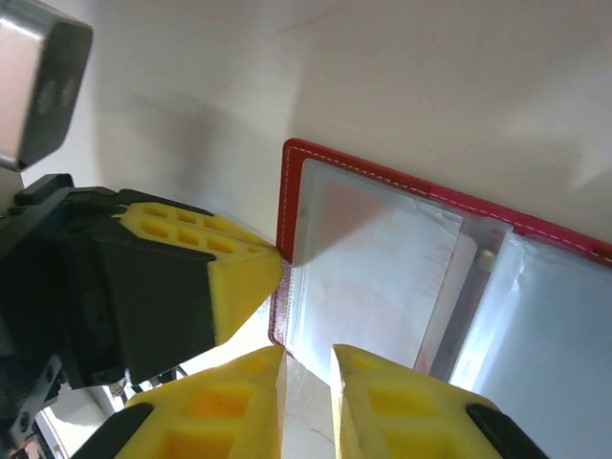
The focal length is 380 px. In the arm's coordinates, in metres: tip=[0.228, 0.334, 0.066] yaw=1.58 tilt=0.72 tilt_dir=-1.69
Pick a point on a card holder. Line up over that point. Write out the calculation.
Card holder: at (286, 191)
Going straight down, the gripper lands at: (397, 294)
Offset right in the image ≈ -0.054 m
Offset up in the image ≈ 0.023 m
Image right, in the arm's axes = (cos(yaw), sin(yaw)) = (cos(1.58), sin(1.58)) = (-0.009, 1.000)
Image up, in the arm's axes = (-sin(yaw), cos(yaw)) = (-1.000, -0.009)
Move = offset right × image right + offset up × image up = -0.054 × (-0.009, 1.000) + 0.023 × (-1.000, -0.009) = (-0.023, -0.054) m
New position = tip + move = (0.228, 0.334) + (-0.023, -0.054) = (0.205, 0.280) m
Distance to move = √((-0.023)² + (-0.054)²) = 0.059 m
Already lined up (within 0.02 m)? 0.059 ≥ 0.02, so no
